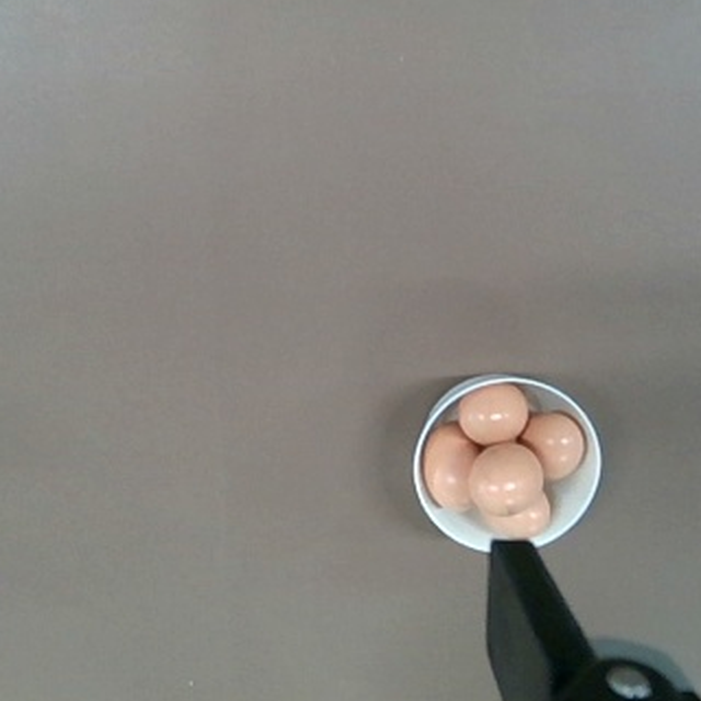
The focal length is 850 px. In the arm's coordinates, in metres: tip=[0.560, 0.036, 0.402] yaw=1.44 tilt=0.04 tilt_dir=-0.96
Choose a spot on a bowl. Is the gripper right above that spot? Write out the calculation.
Bowl: at (572, 491)
Going straight down, the gripper lands at: (297, 253)
Error right in the image ≈ 0.175 m
Error up in the image ≈ -0.150 m
Image right, in the arm's axes = (cos(yaw), sin(yaw)) = (cos(1.44), sin(1.44)) = (0.130, 0.991)
Image up, in the arm's axes = (-sin(yaw), cos(yaw)) = (-0.991, 0.130)
Move = error right · image right + error up · image up = 0.175 · (0.130, 0.991) + (-0.150) · (-0.991, 0.130) = (0.171, 0.154) m
Goal = tip + move = (0.560, 0.036) + (0.171, 0.154) = (0.731, 0.190) m
Distance to move = √(0.171² + 0.154²) = 0.230 m
Lined up (within 0.02 m)? 0.230 ≥ 0.02, so no
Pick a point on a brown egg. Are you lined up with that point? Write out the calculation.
Brown egg: at (504, 480)
Going straight down, the gripper lands at: (297, 253)
Error right in the image ≈ 0.124 m
Error up in the image ≈ -0.128 m
Image right, in the arm's axes = (cos(yaw), sin(yaw)) = (cos(1.44), sin(1.44)) = (0.130, 0.991)
Image up, in the arm's axes = (-sin(yaw), cos(yaw)) = (-0.991, 0.130)
Move = error right · image right + error up · image up = 0.124 · (0.130, 0.991) + (-0.128) · (-0.991, 0.130) = (0.143, 0.106) m
Goal = tip + move = (0.560, 0.036) + (0.143, 0.106) = (0.703, 0.142) m
Distance to move = √(0.143² + 0.106²) = 0.178 m
Lined up (within 0.02 m)? 0.178 ≥ 0.02, so no
